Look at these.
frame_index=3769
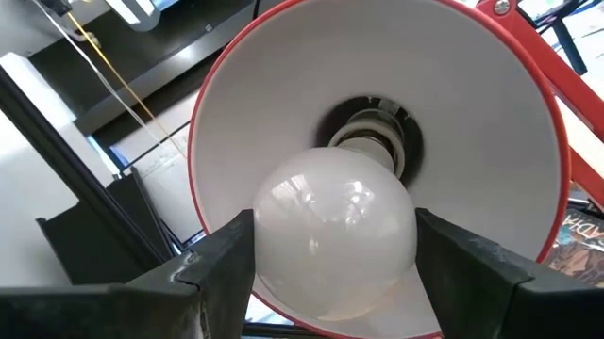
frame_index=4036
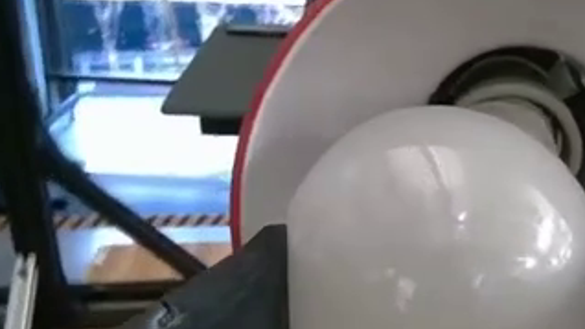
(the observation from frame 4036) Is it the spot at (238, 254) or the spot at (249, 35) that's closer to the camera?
The spot at (238, 254)
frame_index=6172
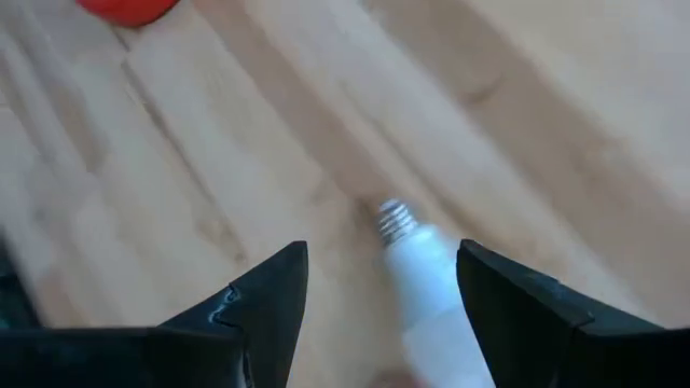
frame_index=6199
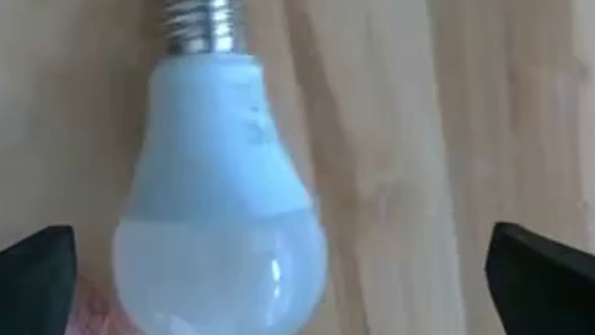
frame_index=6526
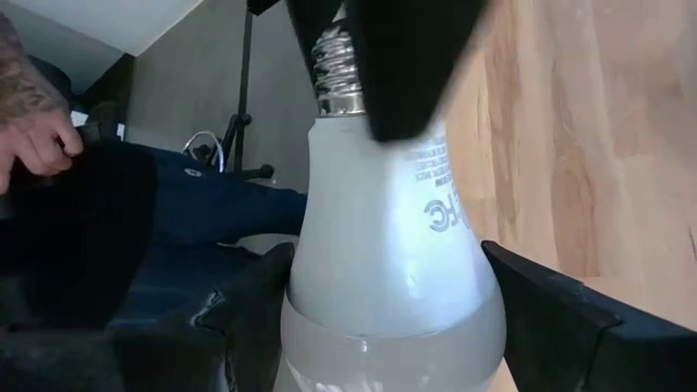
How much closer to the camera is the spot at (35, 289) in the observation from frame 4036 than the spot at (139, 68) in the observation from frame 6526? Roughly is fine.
2407 millimeters
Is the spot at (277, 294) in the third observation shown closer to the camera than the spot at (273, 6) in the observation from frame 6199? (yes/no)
Yes
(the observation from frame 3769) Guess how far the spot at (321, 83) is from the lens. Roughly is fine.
142 millimeters
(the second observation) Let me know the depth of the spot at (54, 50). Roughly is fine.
3244 millimeters
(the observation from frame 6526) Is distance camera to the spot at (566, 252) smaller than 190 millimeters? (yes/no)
No
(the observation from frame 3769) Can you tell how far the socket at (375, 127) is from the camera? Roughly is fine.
141 millimeters
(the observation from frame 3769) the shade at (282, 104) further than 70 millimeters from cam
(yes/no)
Yes
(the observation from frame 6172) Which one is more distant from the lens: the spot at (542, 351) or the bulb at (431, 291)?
The bulb at (431, 291)
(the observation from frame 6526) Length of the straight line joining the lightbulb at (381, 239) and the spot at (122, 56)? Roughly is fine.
3642 millimeters
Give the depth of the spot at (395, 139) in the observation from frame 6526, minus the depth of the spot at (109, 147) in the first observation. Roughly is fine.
-2981 millimeters
